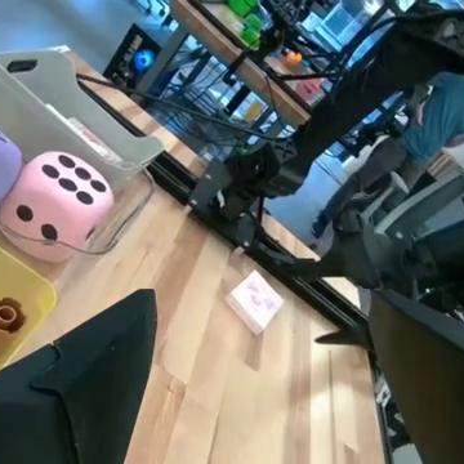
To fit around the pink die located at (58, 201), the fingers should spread 78 mm.
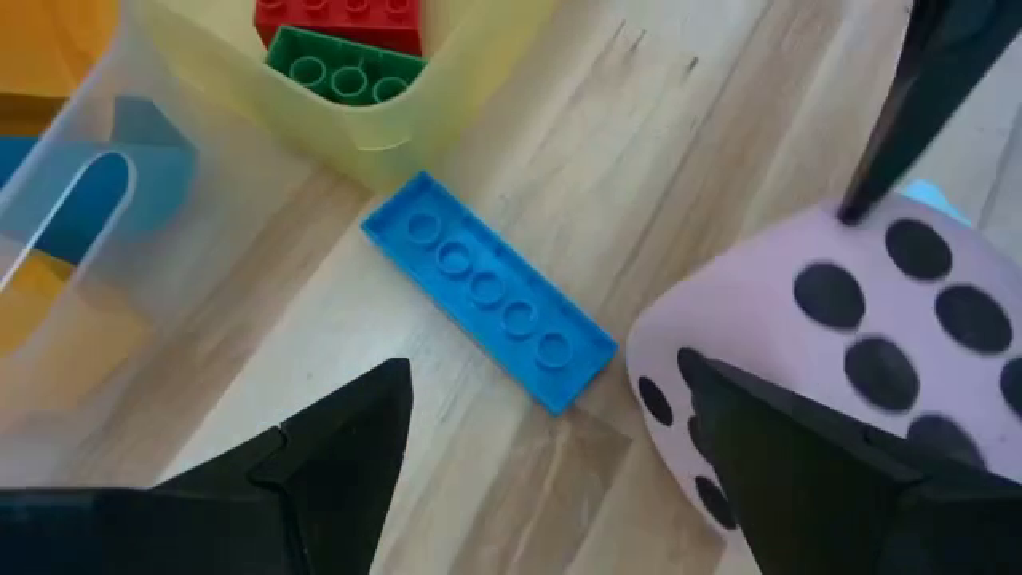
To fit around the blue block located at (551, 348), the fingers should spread 32 mm.
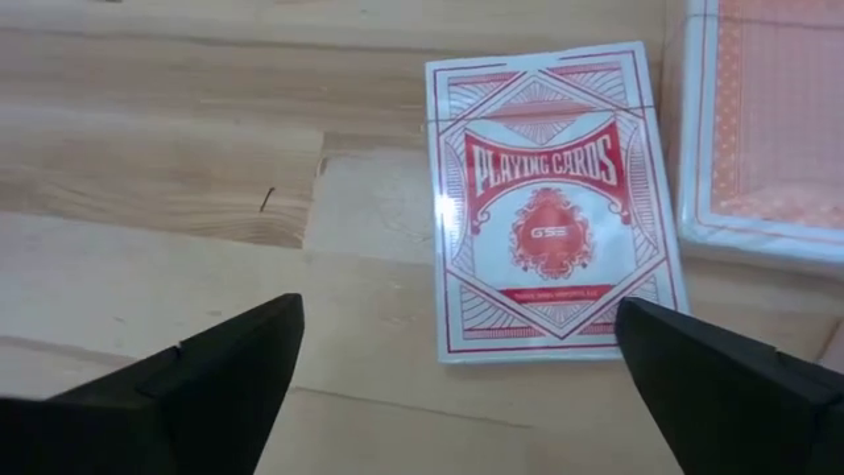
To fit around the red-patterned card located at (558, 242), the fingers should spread 65 mm.
